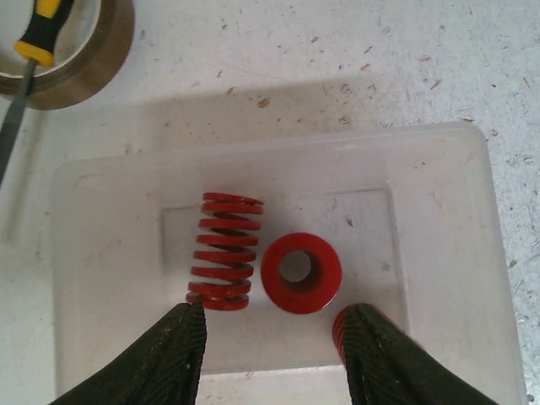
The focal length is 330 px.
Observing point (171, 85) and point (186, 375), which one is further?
point (171, 85)

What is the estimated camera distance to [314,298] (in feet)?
0.386

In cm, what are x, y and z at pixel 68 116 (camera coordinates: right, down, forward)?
(-11.7, -5.1, 18.4)

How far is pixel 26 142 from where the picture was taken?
184 mm

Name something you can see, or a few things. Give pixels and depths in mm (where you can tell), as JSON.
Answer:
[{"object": "upright spring", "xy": [301, 297], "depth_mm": 118}, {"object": "clear plastic tray", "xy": [439, 253]}]

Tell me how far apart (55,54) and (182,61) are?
0.242ft

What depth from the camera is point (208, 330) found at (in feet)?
0.559

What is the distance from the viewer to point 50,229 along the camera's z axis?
179 mm

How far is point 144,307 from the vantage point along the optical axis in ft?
0.567

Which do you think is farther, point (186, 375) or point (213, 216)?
point (213, 216)

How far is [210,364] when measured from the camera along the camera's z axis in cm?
16.9

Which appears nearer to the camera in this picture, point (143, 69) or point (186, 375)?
point (186, 375)

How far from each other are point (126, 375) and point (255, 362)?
12.2 centimetres

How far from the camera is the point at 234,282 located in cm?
15.1

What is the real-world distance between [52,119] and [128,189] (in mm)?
63

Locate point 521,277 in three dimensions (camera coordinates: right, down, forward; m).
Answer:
(0.126, 0.036, 0.165)

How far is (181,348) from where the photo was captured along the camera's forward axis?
7.3 cm

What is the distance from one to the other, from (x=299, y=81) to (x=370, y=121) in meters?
0.045
